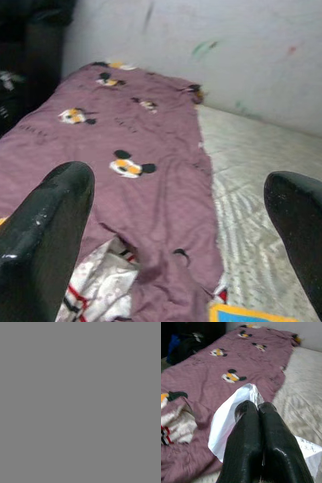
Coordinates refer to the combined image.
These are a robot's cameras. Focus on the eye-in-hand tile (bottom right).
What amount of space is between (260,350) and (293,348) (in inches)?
14.12

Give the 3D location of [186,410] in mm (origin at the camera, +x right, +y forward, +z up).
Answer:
(-185, 468, -26)

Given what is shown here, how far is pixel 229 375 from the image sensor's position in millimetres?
776

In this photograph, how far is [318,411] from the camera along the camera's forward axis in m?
0.635

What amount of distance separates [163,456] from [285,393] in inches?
23.29

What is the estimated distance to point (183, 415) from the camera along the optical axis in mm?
469

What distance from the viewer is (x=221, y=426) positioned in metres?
0.112

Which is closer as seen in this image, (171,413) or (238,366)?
(171,413)

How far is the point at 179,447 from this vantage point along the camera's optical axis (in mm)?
445

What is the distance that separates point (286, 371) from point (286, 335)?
0.497 metres

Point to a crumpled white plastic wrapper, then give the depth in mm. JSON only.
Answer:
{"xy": [229, 419], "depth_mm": 113}

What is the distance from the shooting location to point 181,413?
461 mm

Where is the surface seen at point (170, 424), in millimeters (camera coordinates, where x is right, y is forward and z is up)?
(-231, 451, -72)

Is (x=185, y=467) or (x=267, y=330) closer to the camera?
(x=185, y=467)

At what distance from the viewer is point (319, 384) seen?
809 mm

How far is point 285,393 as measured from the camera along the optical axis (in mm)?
718

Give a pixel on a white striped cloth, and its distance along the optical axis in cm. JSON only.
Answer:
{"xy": [165, 423], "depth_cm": 43.7}

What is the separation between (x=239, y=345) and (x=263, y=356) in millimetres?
218

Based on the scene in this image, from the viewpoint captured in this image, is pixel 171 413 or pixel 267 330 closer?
pixel 171 413
